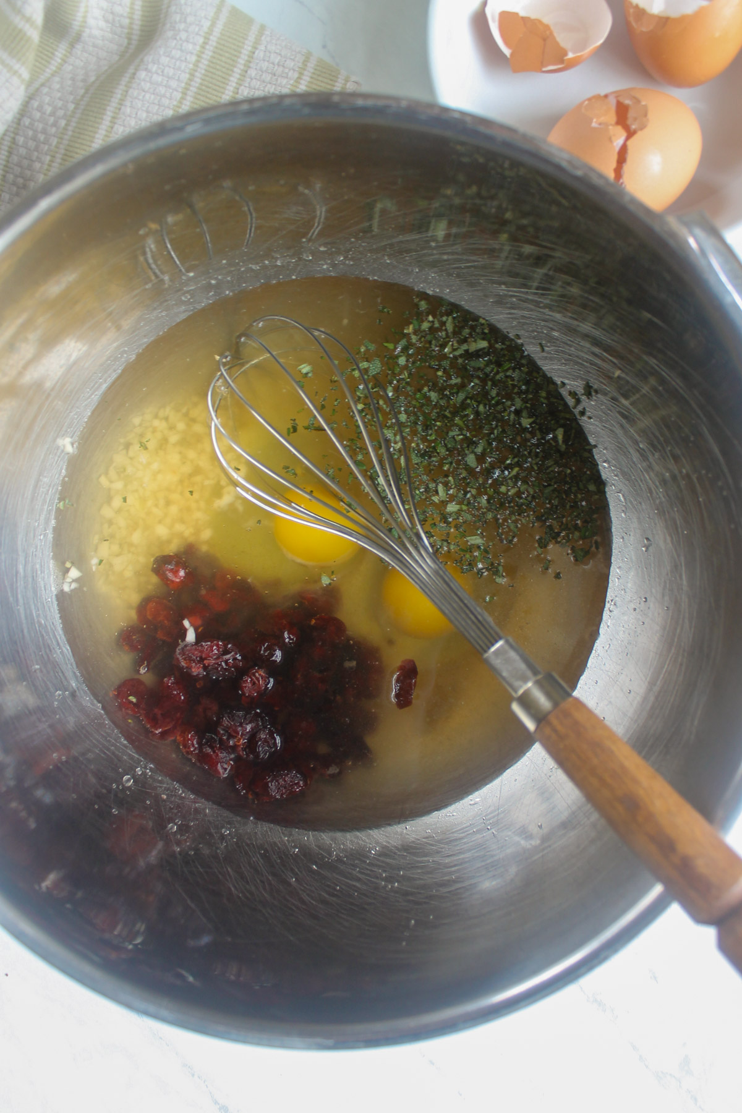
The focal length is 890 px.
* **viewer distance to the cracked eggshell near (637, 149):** 33.4 centimeters
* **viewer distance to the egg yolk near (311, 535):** 36.5 centimeters
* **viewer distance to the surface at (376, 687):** 36.5 centimeters
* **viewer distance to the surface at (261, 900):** 31.2 centimeters
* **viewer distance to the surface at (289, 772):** 35.0 centimeters
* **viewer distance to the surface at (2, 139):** 34.2 centimeters
